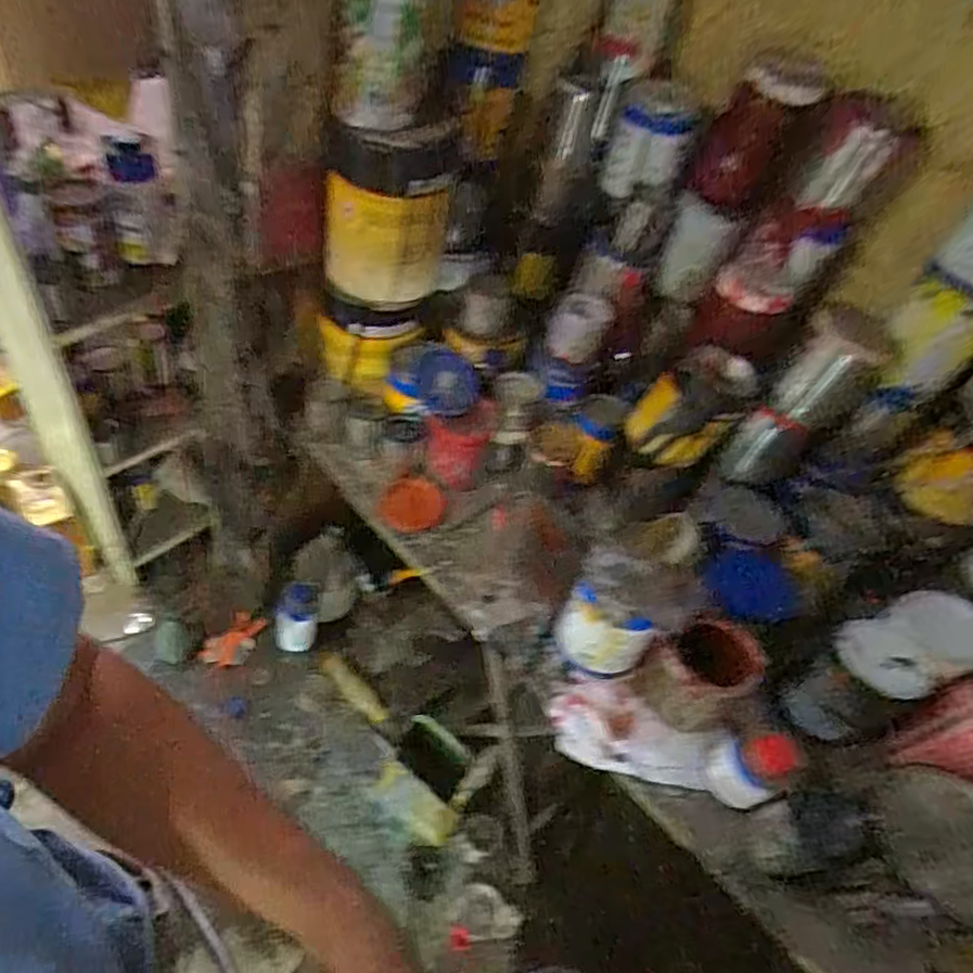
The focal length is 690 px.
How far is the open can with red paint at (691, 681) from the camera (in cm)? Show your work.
Endpoints: (656, 717), (745, 628)
Physical size ~ 14.5 cm
Apparent size = sqrt((745 - 656)**2 + (717 - 628)**2) = 126 px
Distance = focal length * physical size / apparent size = 690 * 14.5 / 126 = 79.4 cm
